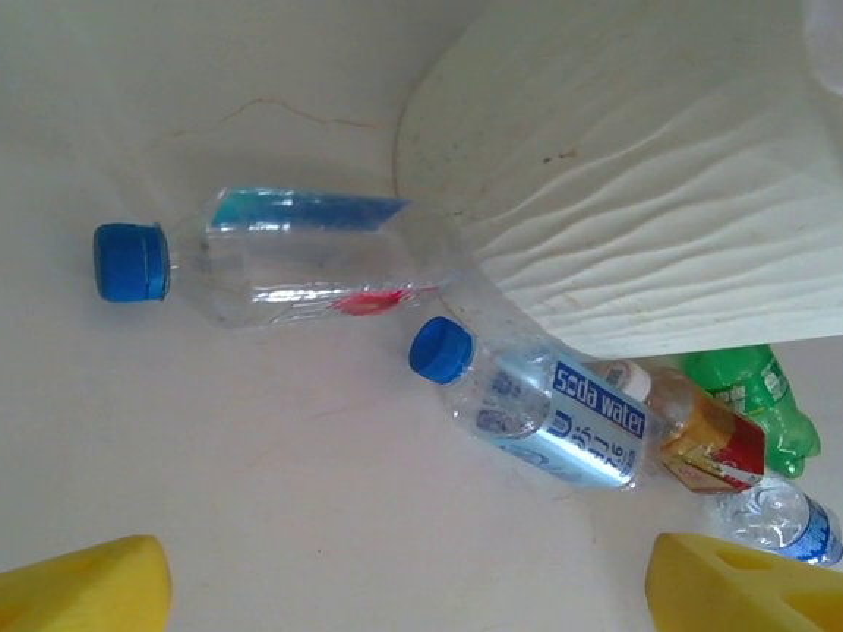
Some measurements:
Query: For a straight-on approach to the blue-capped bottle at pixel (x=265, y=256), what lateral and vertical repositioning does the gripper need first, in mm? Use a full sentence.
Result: Aiming the tool tip at the blue-capped bottle at pixel (x=265, y=256) without moving forward requires 55 millimeters left and 6 millimeters up.
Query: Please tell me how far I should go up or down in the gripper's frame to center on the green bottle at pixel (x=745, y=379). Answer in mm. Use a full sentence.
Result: For the arm to point straight at the green bottle at pixel (x=745, y=379), its up/down shift in gripper coordinates is 127 millimeters down.
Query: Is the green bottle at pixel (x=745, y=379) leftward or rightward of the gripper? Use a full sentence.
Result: To line up with the green bottle at pixel (x=745, y=379), the gripper must shift right.
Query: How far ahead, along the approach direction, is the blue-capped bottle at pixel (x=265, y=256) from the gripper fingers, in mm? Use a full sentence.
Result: The fingertips would come level with the blue-capped bottle at pixel (x=265, y=256) after a forward move of 153 millimeters.
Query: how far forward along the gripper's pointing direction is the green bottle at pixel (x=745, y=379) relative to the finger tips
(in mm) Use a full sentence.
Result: The approach depth from the fingertips to the green bottle at pixel (x=745, y=379) is about 298 millimeters.
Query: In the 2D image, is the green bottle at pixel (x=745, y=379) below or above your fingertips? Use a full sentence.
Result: The green bottle at pixel (x=745, y=379) appears above the fingertips in the 2D image.
